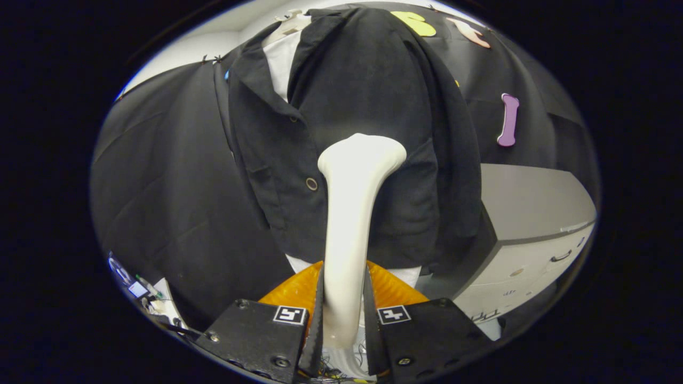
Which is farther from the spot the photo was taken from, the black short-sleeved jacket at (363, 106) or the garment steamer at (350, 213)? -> black short-sleeved jacket
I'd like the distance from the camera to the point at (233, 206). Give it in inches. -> 33.8
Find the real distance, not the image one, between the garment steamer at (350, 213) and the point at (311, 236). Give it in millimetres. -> 205
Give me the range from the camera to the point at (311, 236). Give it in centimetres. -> 31.1
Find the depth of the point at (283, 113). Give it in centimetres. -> 21.0
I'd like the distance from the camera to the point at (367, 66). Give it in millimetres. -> 163
